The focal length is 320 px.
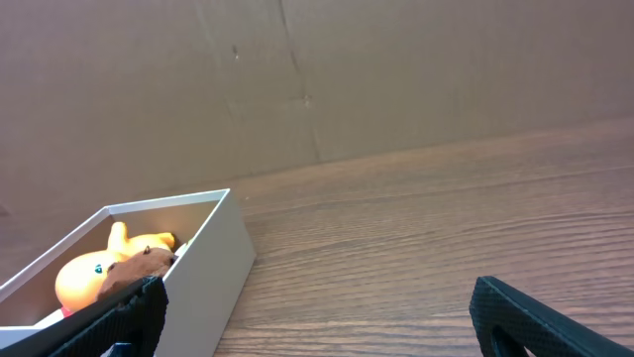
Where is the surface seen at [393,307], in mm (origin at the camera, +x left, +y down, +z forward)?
(-76, 124, 304)

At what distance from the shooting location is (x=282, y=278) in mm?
375

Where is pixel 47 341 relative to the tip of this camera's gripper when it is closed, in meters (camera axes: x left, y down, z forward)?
(0.049, -0.004, -0.036)

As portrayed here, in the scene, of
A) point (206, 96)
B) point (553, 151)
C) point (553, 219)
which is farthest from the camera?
point (206, 96)

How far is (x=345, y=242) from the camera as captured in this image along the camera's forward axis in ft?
1.336

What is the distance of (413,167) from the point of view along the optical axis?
541 mm

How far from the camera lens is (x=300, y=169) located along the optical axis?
645 mm

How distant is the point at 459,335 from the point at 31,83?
0.835 m

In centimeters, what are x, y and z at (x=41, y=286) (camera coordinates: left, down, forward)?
(28.4, 11.3, 33.1)

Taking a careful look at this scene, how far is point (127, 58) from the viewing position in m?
0.586

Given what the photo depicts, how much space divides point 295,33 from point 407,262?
1.329ft

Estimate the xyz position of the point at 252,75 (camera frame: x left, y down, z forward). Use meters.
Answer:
(0.112, -0.182, 0.578)

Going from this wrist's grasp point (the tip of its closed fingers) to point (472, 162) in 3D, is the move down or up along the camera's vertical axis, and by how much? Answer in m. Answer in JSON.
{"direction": "up", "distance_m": 0.059}

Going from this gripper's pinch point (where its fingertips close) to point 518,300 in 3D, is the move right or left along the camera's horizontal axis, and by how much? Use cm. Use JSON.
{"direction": "right", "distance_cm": 4.7}

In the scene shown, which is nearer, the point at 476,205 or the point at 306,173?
the point at 476,205

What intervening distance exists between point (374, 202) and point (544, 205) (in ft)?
0.679

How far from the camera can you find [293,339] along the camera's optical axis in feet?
0.977

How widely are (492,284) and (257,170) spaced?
60.8cm

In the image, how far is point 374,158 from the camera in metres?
0.609

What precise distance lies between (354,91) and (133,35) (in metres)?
0.405

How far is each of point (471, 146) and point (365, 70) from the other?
229 mm

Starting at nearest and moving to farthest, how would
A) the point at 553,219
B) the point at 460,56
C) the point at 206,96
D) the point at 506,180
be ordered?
1. the point at 553,219
2. the point at 506,180
3. the point at 460,56
4. the point at 206,96

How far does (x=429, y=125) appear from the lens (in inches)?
22.99

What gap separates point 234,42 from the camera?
1.819 ft

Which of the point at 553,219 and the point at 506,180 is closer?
the point at 553,219

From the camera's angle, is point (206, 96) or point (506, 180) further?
point (206, 96)

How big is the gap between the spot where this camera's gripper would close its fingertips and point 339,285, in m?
0.265
